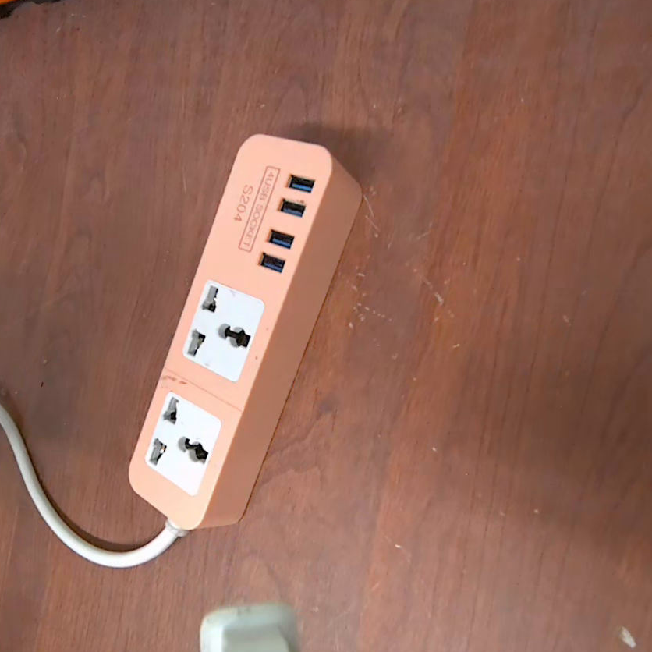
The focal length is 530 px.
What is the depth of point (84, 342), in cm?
31.4
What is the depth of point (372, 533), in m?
0.21
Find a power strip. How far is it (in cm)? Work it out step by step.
Location: (291, 196)
Opposite edges: (183, 313), (302, 355)
Apparent size = sqrt((302 - 183)^2 + (355 - 313)^2) = 126 px
True size ≈ 5.5 cm
Distance = focal length * true size / apparent size = 530 * 5.5 / 126 = 23.1 cm
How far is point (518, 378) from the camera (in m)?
0.19
